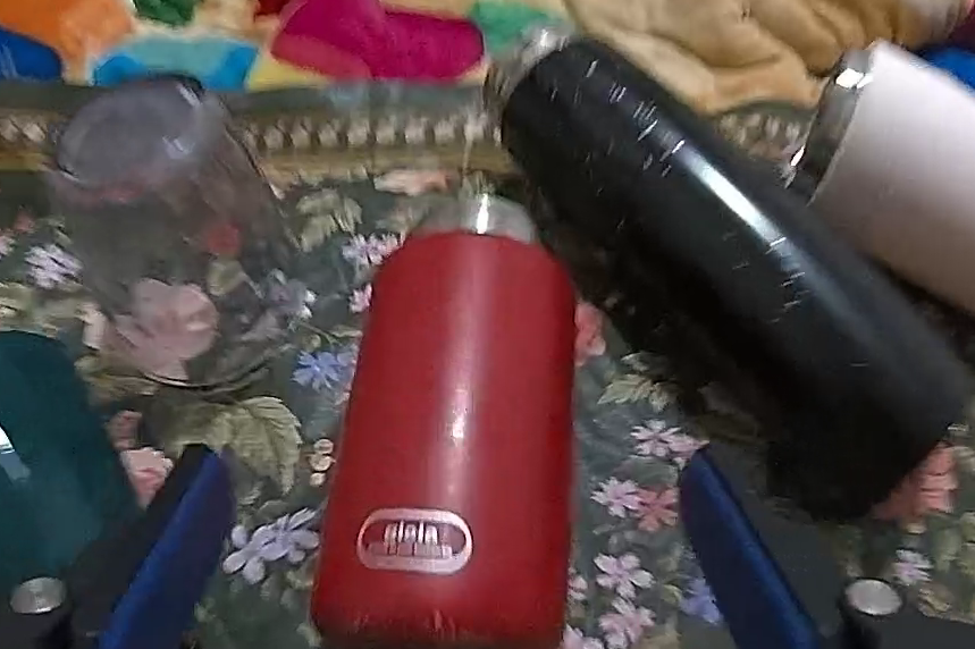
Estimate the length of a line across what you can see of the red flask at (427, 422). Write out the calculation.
Physical span ≈ 5.6 cm
Endpoints: (342, 418), (573, 430)
Span in pixels = sqrt((573 - 342)^2 + (430 - 418)^2) = 231 px
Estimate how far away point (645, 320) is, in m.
0.23
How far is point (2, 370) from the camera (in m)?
0.14
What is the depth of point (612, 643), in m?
0.17
